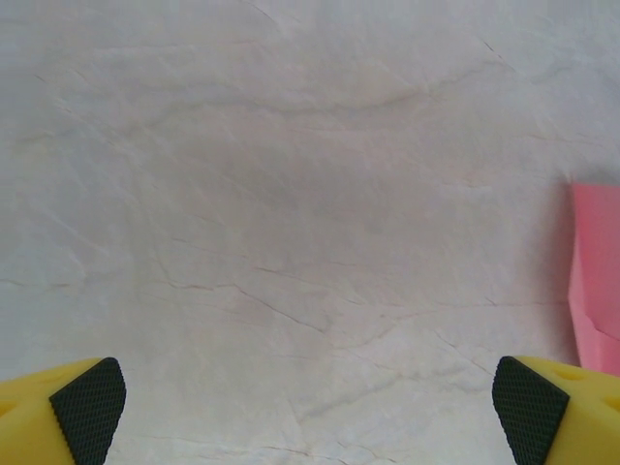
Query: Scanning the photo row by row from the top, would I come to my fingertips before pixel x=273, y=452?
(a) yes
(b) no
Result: a
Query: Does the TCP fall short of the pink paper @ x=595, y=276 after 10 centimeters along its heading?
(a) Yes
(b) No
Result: a
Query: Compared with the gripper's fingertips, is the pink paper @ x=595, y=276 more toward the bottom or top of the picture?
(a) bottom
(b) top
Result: b
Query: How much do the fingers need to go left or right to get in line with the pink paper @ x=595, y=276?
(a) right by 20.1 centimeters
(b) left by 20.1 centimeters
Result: a
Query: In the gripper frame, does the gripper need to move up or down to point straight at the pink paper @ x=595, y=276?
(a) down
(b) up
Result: a
